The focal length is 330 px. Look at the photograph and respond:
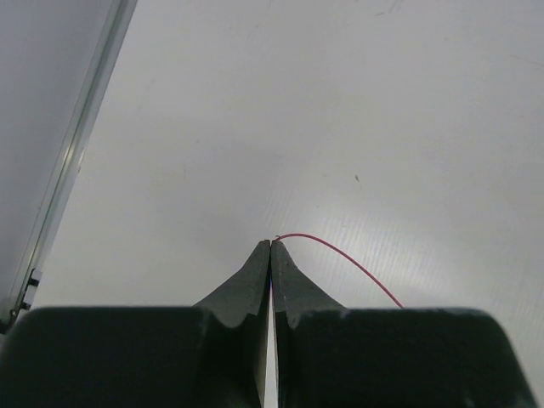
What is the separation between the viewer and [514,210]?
0.345 metres

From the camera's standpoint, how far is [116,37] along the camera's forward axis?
370 mm

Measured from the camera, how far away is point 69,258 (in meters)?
0.364

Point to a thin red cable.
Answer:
(344,254)

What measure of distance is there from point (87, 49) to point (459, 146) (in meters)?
0.427

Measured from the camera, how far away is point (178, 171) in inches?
14.16

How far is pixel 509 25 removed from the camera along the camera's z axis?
348 millimetres

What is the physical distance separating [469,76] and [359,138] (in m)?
0.134

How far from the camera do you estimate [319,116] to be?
0.355m

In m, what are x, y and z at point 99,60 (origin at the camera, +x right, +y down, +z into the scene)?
(-0.197, -0.167, 0.371)

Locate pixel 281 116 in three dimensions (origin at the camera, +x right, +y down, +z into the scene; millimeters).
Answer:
(8, -99, 356)

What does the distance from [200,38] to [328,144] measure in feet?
0.598

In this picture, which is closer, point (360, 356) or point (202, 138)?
point (360, 356)

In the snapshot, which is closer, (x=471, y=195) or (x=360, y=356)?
(x=360, y=356)

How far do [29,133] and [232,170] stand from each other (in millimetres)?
240

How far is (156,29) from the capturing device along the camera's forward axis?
36.4 centimetres

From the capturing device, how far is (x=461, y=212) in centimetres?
34.7
